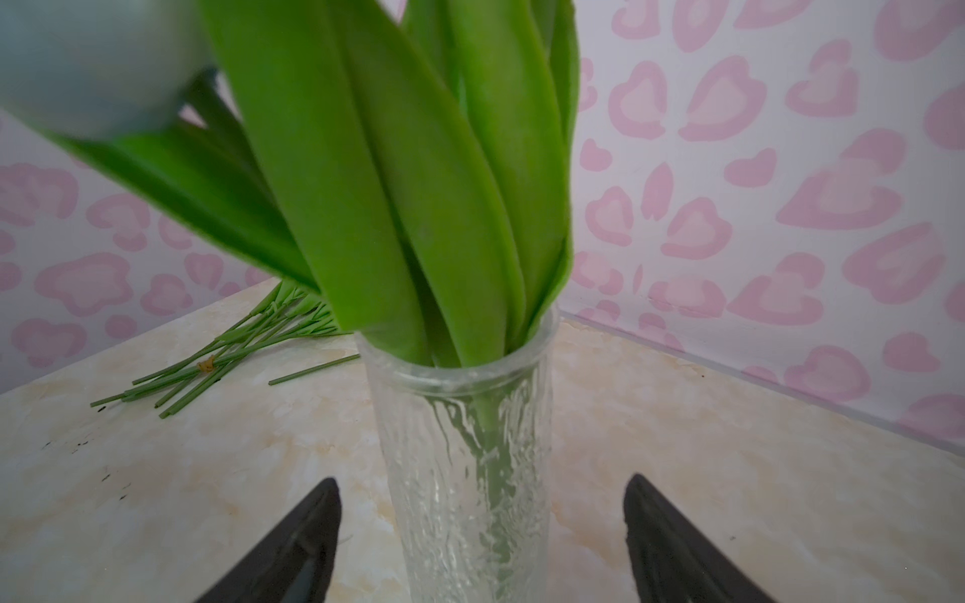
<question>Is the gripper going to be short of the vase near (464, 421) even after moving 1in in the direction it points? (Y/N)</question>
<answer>N</answer>
